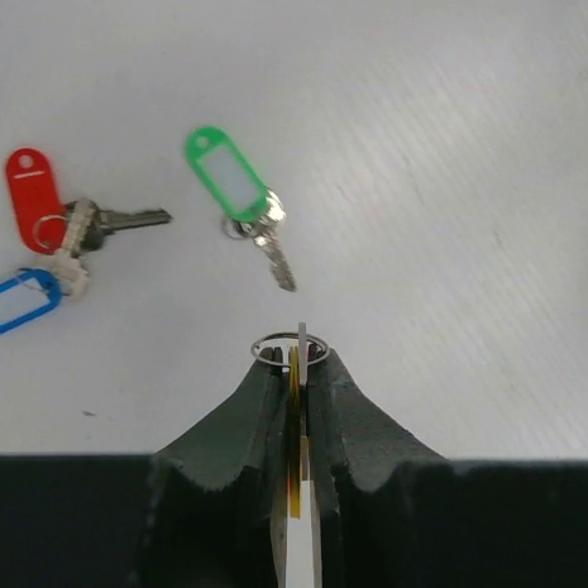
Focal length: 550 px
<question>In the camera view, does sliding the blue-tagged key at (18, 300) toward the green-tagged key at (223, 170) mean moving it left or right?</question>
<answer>Right.</answer>
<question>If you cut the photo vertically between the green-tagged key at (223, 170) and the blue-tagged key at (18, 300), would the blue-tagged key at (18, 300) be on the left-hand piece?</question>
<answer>Yes.</answer>
